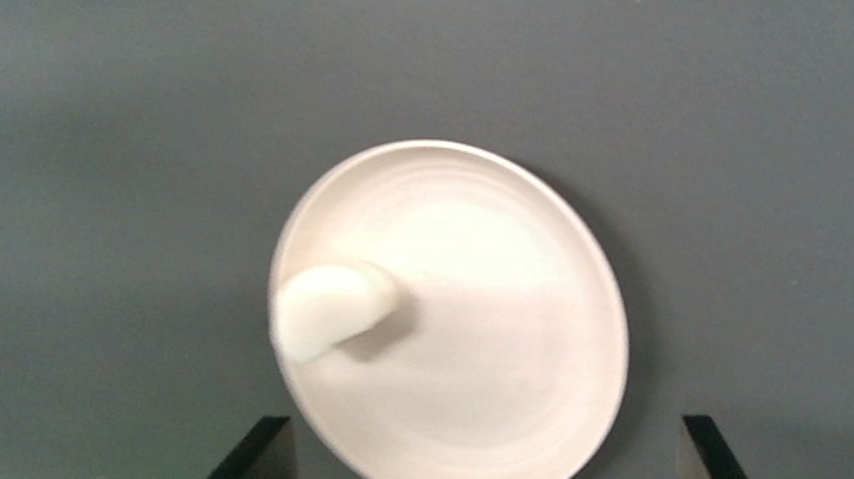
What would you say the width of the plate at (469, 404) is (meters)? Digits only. 0.197
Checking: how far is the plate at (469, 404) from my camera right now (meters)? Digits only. 0.357
